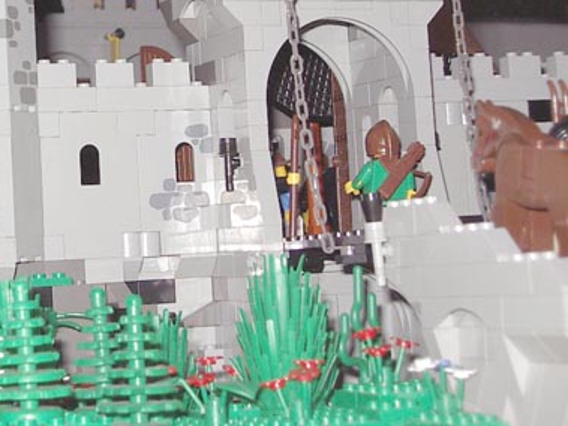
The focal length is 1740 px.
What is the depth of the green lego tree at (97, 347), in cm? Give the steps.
Opposite edges: (105, 290), (81, 404)
Actual span ~ 3.5 cm
Span in the image = sqrt((105 - 81)**2 + (404 - 290)**2) = 116 px
Distance from the camera = focal length * actual span / span in the image = 1740 * 3.5 / 116 = 52.5 cm
